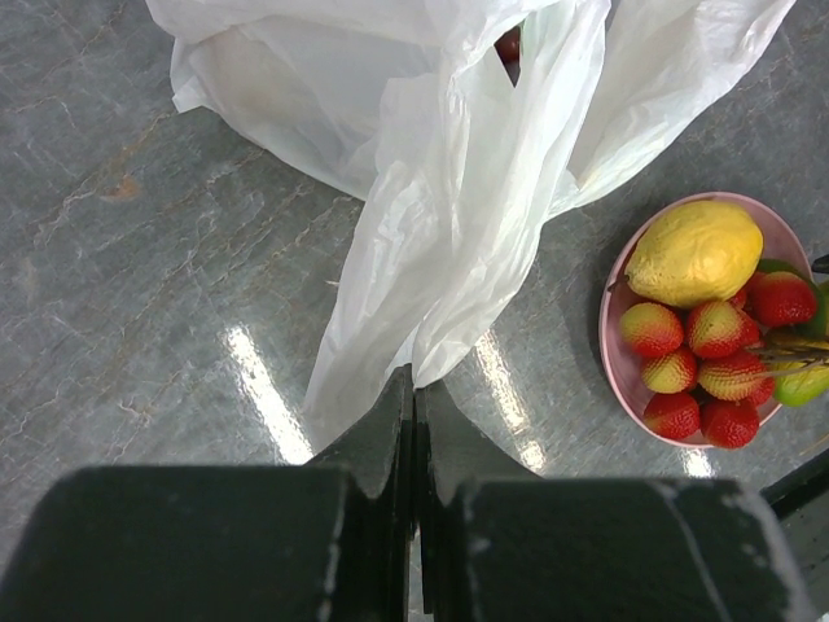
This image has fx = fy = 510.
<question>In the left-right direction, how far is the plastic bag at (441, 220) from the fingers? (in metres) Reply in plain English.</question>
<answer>With respect to the gripper tips, the lateral displacement of the plastic bag at (441, 220) is 0.007 m right.</answer>
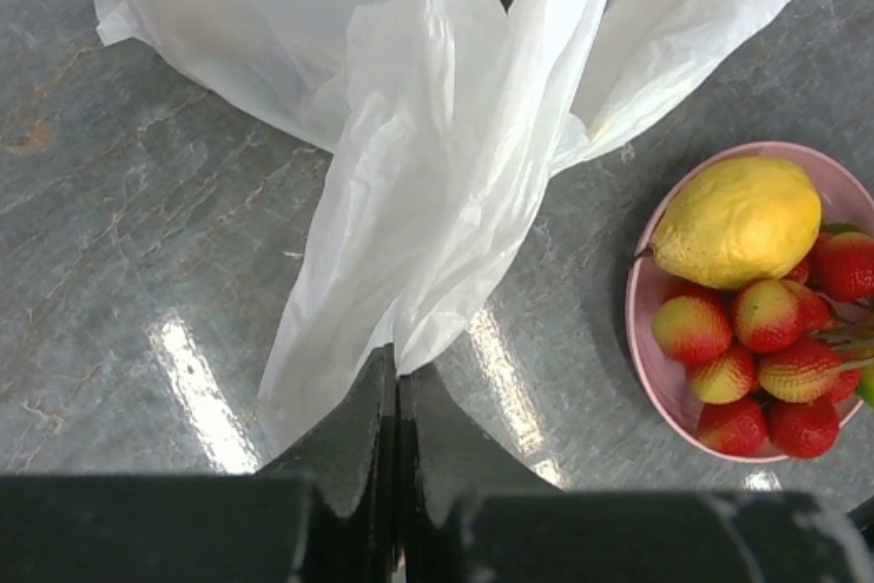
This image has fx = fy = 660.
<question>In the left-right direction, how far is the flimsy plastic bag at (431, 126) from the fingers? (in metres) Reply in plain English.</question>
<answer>With respect to the gripper tips, the lateral displacement of the flimsy plastic bag at (431, 126) is 0.007 m right.</answer>
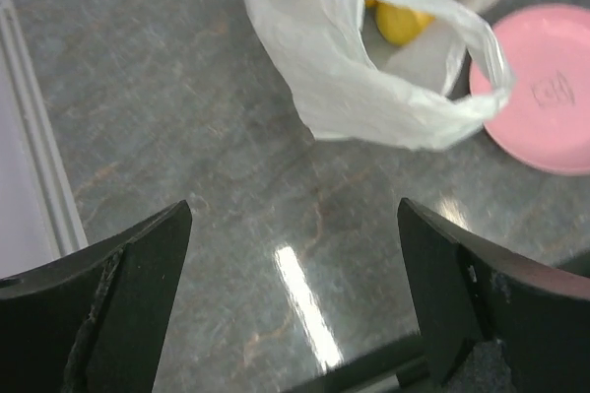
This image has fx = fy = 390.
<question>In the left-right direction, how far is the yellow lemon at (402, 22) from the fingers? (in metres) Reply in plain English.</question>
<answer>With respect to the gripper tips, the lateral displacement of the yellow lemon at (402, 22) is 0.124 m right.</answer>
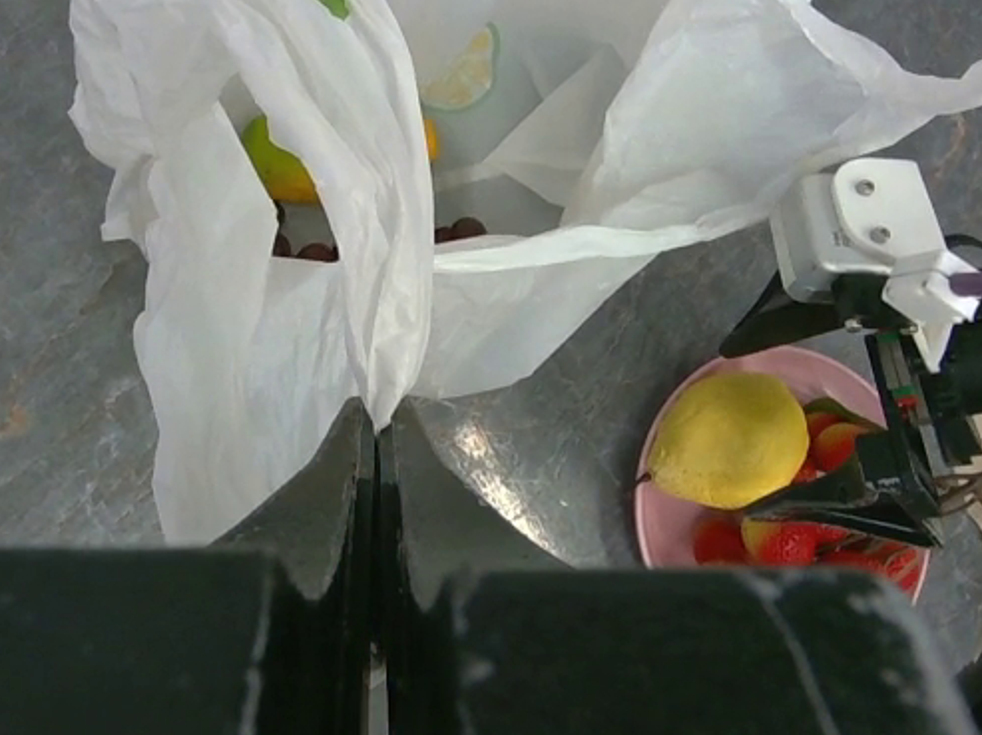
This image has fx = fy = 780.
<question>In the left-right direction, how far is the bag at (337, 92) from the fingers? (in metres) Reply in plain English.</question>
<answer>With respect to the gripper tips, the lateral displacement of the bag at (337, 92) is 0.008 m left.</answer>
